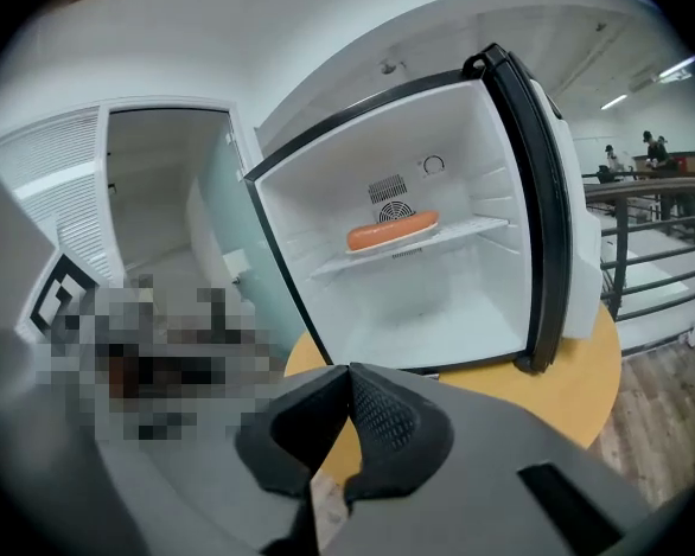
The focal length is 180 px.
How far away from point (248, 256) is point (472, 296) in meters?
1.60

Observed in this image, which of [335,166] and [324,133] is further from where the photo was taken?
[335,166]

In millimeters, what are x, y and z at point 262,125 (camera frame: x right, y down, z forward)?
(-683, -1216, 1092)

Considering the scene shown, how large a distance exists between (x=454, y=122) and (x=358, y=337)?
1.636 ft

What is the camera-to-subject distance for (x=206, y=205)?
1469mm

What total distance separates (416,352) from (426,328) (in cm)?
7.6

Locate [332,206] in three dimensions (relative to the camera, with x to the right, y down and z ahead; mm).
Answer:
(-41, -192, 463)

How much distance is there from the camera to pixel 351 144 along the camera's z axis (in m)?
0.25

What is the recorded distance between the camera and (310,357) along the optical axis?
53.9 cm

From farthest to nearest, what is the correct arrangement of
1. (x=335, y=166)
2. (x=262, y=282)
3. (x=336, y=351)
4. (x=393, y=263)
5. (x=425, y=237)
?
(x=262, y=282)
(x=393, y=263)
(x=336, y=351)
(x=335, y=166)
(x=425, y=237)

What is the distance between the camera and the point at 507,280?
0.26 metres

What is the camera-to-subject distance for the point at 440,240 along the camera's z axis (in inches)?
9.81

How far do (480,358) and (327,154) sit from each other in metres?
0.44

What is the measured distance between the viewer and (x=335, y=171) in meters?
0.35

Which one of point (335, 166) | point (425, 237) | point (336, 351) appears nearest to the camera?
point (425, 237)

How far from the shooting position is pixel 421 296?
0.46 meters

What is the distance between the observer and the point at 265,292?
1.53 metres

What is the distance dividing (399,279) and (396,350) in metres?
0.19

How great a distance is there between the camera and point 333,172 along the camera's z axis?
35.6cm

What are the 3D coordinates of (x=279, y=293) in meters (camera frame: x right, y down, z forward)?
(-0.570, 0.129, 1.448)

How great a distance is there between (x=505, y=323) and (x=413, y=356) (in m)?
0.20

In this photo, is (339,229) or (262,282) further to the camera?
(262,282)
